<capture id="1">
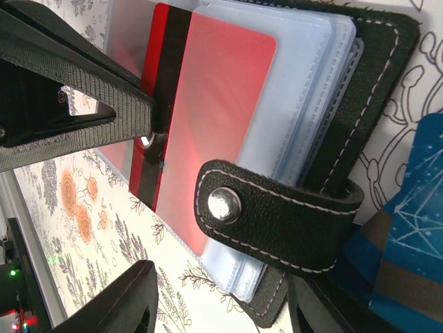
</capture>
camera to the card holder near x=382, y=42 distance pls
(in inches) ~2.8 inches
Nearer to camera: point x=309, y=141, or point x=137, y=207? Point x=309, y=141
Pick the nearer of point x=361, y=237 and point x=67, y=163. Point x=361, y=237
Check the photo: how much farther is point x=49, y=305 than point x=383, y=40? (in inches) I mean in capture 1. ~10.0 inches
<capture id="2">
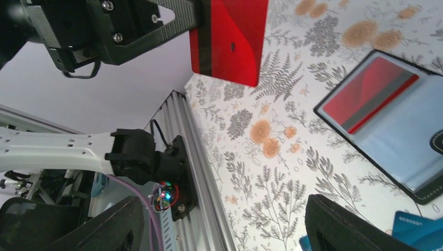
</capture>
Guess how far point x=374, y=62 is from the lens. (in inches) ~10.3 inches
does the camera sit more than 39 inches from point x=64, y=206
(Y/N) Y
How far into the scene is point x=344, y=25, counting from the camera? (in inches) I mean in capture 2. ~13.0 inches
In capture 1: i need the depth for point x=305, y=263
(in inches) ~2.8 inches
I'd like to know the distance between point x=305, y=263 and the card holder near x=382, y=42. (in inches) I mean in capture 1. ~2.2 inches
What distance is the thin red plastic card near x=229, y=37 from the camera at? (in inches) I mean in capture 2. ~5.5 inches
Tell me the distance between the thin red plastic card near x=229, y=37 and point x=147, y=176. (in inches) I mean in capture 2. ~13.2 inches
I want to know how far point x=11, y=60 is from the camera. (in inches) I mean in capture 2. ~20.9 inches
